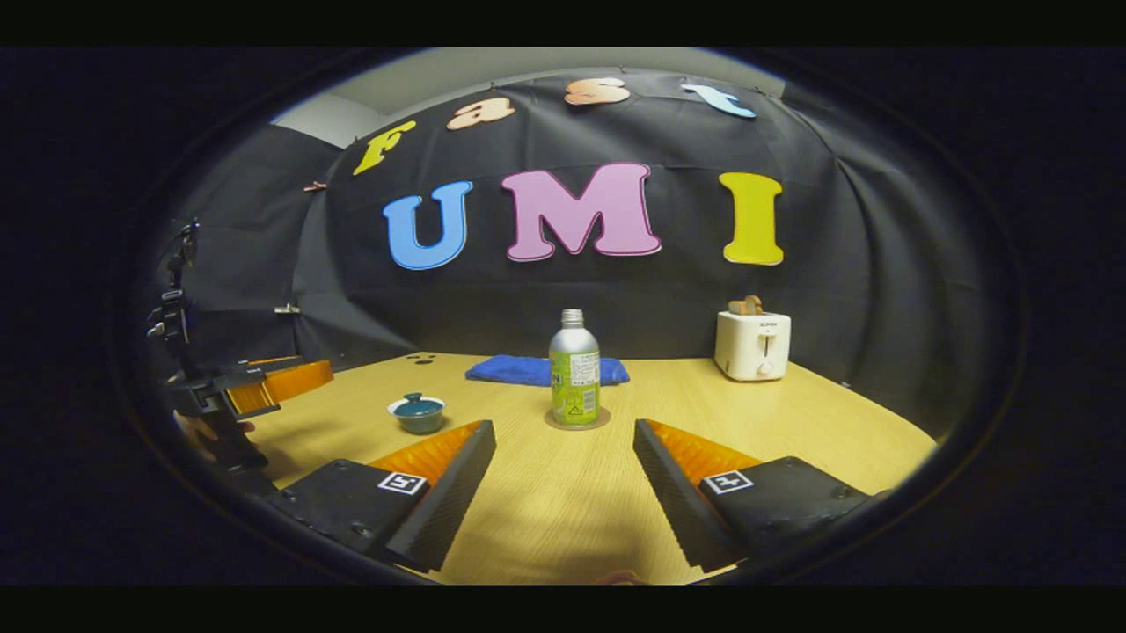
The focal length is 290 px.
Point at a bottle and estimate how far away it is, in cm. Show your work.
Location: (575, 370)
Opposite edges: (550, 368), (600, 366)
Size in pixels = √((600 − 550)² + (368 − 366)²) = 50 px
Actual size ≈ 6.1 cm
Depth = focal length × actual size / size in pixels = 290 × 6.1 / 50 = 35.4 cm
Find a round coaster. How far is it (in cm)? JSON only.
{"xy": [577, 427], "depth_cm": 35.7}
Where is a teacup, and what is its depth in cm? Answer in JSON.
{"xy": [417, 412], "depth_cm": 32.7}
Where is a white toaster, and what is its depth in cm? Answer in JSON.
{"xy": [752, 343], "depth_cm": 43.3}
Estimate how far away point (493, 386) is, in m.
0.546
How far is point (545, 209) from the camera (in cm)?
62.0
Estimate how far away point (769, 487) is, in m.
0.061
